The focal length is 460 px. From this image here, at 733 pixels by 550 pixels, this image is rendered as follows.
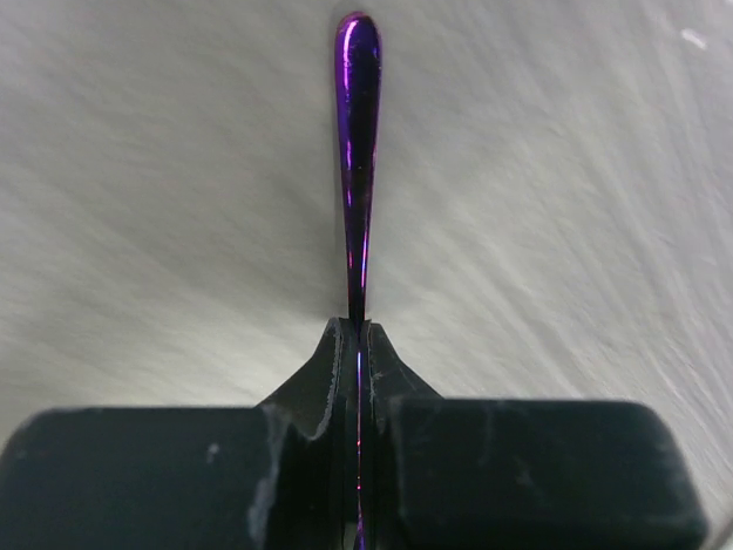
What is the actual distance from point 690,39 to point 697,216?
6.8 cm

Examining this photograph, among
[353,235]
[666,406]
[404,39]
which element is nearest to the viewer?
[404,39]

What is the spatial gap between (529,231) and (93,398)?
6.13 inches

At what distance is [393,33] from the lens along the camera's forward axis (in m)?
0.12

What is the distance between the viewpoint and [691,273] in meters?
0.19

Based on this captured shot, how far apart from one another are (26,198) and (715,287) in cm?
25.4

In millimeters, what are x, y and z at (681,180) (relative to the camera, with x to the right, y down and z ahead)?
(113, -34, 162)

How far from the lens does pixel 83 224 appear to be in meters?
0.12

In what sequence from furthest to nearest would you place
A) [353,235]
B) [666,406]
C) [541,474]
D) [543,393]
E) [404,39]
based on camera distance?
[666,406], [543,393], [353,235], [404,39], [541,474]

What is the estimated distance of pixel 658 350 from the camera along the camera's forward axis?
0.695ft

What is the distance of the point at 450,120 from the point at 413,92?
0.046 ft

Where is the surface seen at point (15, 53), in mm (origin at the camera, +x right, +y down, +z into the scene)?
(-76, -48, 99)

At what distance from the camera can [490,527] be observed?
0.095ft

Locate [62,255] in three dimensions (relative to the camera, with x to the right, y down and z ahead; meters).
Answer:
(-0.082, -0.005, 0.123)

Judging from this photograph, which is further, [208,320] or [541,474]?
[208,320]

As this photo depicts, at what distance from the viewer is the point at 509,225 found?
154 millimetres

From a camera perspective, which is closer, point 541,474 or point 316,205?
point 541,474

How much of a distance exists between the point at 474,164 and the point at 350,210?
0.134ft

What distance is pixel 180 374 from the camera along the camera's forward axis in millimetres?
153

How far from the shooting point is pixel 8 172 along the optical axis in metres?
0.11

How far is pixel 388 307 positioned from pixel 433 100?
0.07 m

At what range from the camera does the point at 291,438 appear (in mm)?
38

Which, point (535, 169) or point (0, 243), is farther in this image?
point (535, 169)
